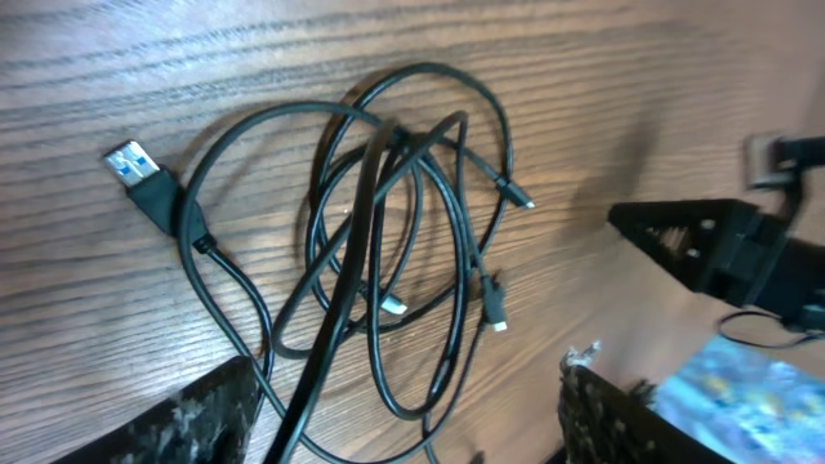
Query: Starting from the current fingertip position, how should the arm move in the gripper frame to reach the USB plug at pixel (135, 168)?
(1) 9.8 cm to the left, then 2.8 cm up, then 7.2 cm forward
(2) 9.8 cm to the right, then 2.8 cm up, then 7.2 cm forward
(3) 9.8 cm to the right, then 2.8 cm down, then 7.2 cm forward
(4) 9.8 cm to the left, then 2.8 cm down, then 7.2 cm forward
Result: (1) 9.8 cm to the left, then 2.8 cm up, then 7.2 cm forward
